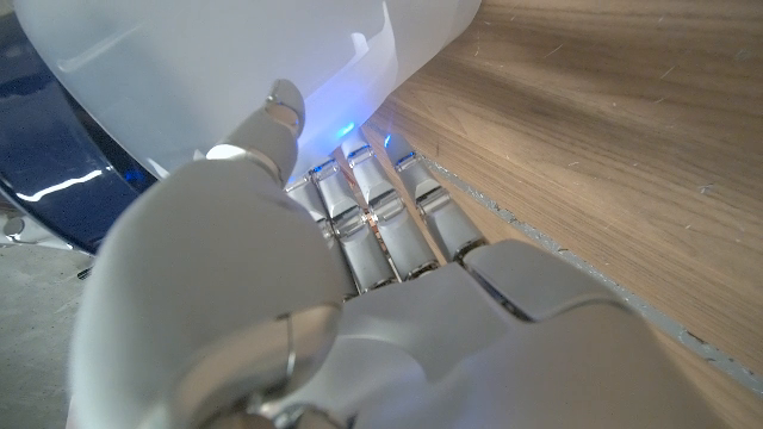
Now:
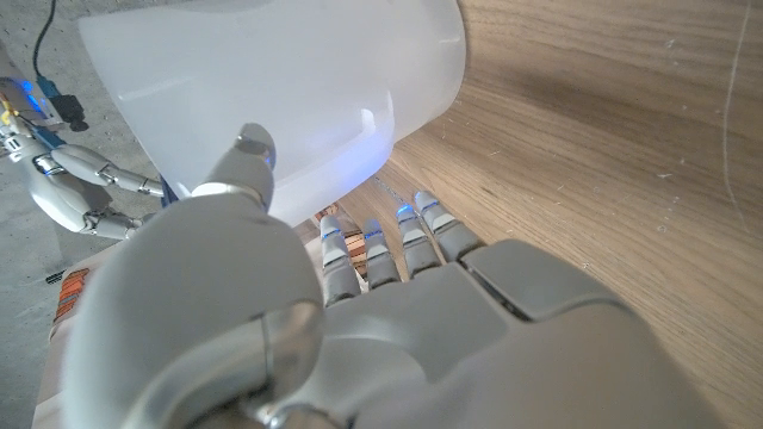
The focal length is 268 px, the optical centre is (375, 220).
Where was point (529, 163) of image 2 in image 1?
[612, 49]
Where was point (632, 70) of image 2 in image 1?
out of view
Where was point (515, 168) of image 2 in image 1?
[586, 64]
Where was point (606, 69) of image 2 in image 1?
out of view
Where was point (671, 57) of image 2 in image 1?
out of view
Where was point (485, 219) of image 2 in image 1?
[536, 155]
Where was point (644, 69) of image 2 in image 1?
out of view
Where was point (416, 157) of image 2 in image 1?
[440, 95]
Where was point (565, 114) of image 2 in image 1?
out of view
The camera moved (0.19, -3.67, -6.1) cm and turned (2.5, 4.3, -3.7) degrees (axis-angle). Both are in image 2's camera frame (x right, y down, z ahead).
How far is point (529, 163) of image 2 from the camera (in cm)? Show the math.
Match in image 1: (612, 49)
Lens distortion: small, but non-square pixels can throw off triangulation
Depth ≈ 25.4 cm
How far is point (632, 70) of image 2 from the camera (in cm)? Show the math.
Match in image 1: out of view, so can't triangulate
Depth ≈ 16.8 cm
